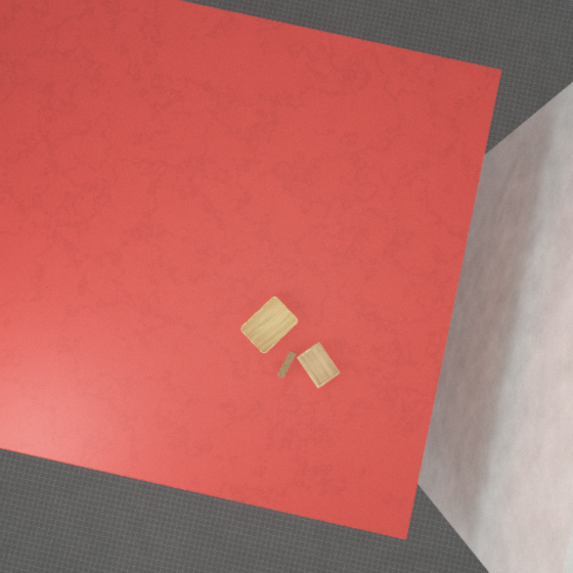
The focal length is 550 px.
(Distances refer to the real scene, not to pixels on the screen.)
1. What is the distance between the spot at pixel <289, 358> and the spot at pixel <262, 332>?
About 0.077 metres
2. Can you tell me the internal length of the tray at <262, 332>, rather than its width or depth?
About 0.094 metres
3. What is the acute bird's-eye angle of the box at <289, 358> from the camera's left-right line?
About 62°
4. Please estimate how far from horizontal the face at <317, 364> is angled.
About 0°
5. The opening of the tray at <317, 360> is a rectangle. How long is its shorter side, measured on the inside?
About 0.048 metres
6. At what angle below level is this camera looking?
About 87°
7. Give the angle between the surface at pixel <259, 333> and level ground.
About 0°
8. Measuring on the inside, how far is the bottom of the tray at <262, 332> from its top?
About 0.018 metres
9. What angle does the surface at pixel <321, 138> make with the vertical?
About 90°
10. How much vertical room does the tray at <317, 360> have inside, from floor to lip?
About 0.013 metres
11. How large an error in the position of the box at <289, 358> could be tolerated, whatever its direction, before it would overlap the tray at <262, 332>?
About 0.030 metres
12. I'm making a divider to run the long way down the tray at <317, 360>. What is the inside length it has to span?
About 0.068 metres
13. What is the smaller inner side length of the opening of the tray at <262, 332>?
About 0.068 metres
